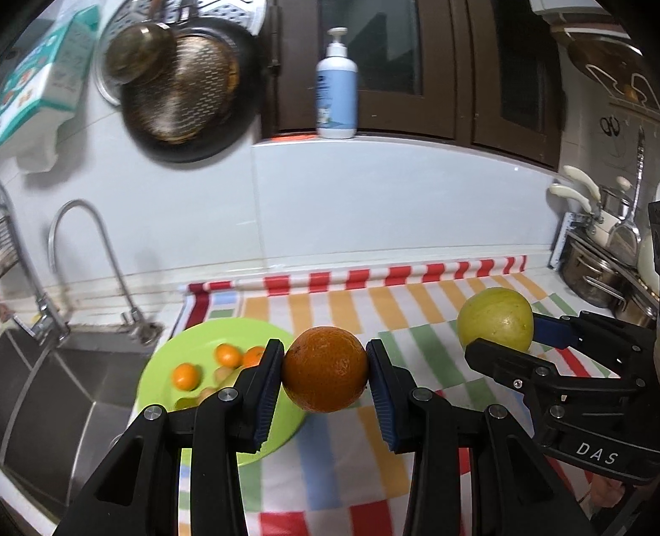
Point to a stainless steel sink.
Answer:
[44, 390]

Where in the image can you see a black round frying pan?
(188, 103)

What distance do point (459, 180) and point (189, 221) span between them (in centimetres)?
46.2

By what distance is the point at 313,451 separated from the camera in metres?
0.21

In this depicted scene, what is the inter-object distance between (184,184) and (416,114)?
41.6cm

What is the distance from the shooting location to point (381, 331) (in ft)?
1.18

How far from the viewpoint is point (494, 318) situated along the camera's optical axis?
4.81 inches

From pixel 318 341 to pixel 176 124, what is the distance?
12.97 inches

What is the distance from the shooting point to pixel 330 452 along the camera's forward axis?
20.7cm

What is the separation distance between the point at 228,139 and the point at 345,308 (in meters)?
0.31

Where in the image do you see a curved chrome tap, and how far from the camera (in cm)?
[110, 250], 26.8 cm

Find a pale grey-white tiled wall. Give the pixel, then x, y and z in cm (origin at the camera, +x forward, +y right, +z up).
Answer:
(369, 213), at (41.3, 6.5, 8.9)

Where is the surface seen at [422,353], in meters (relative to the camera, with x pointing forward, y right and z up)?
(0.321, 0.126, -0.114)

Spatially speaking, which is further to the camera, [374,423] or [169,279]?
[169,279]

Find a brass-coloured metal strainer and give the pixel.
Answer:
[133,56]

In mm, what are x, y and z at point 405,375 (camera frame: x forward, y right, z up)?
(88, 28, -40)

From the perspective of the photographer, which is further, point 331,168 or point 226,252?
point 226,252

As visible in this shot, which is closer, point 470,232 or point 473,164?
point 473,164

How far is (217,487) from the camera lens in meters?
0.04

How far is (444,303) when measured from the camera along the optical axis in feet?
1.36

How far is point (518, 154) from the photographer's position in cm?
45.0

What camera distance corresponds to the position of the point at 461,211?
434 mm
